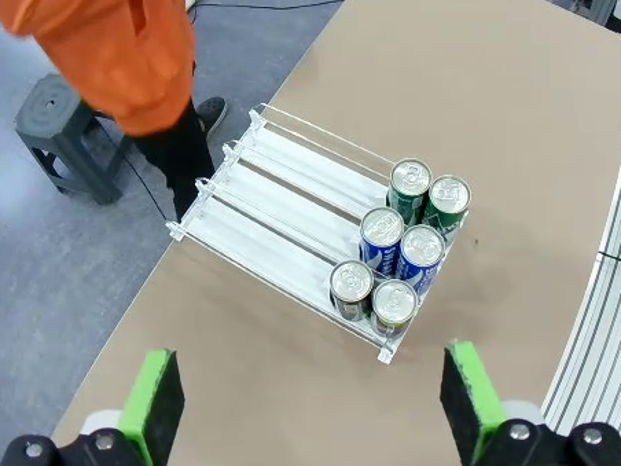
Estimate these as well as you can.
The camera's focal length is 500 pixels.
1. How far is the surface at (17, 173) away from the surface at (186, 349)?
distance from the surface at (17, 173) to the surface at (186, 349) is roughly 68.1 inches
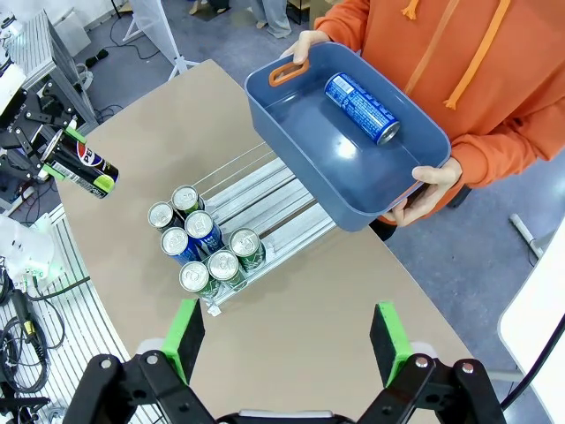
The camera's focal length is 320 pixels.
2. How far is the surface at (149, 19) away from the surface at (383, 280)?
distance from the surface at (149, 19) to the surface at (383, 280) is roughly 85.8 inches
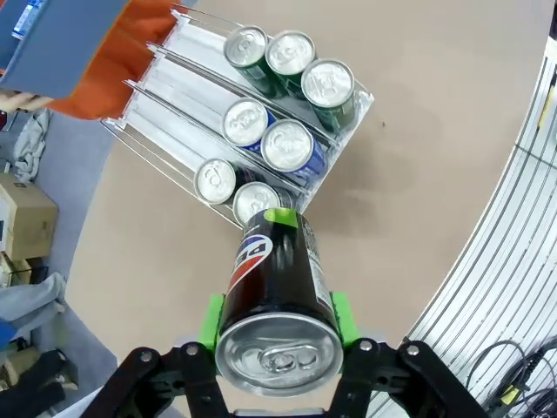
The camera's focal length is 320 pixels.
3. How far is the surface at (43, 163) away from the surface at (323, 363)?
distance from the surface at (43, 163) to the surface at (323, 363) is roughly 97.1 inches
